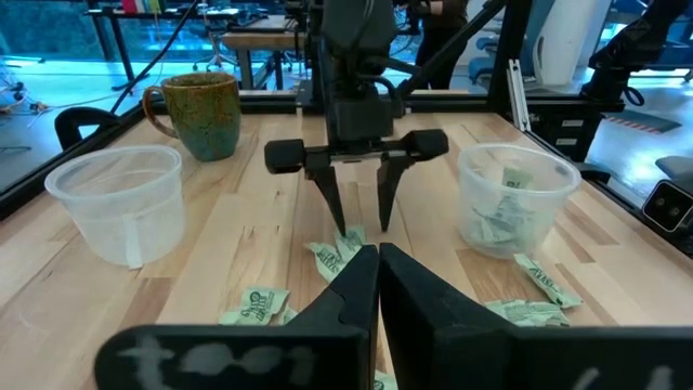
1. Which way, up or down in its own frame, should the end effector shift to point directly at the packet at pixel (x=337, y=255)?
You'd move down.
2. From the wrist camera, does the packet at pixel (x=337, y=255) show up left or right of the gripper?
My answer: left.
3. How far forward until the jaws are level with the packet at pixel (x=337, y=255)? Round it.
The packet at pixel (x=337, y=255): 21 cm.
